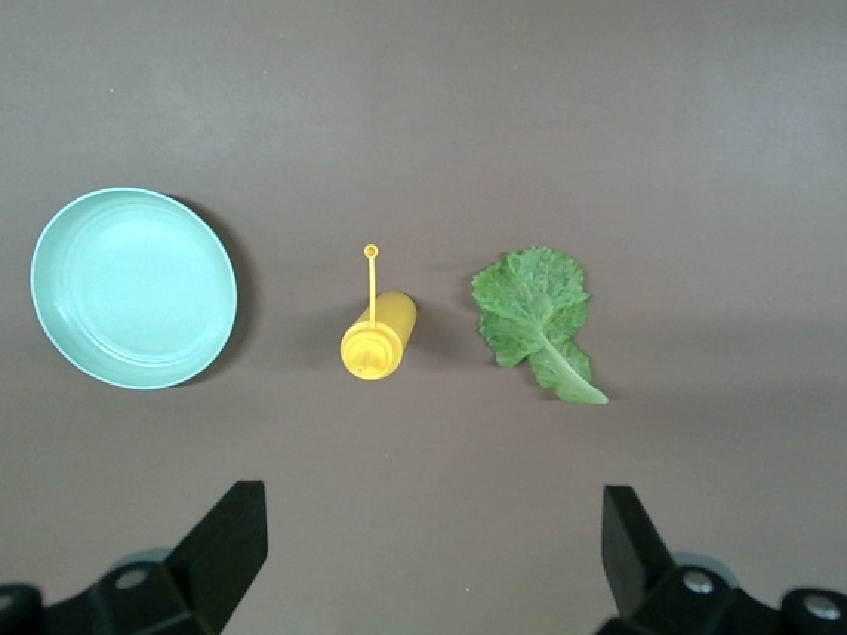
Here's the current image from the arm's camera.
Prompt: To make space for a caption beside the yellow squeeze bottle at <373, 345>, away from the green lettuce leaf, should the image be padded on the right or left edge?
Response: left

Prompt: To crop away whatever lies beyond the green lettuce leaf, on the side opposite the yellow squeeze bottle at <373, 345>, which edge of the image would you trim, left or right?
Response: right

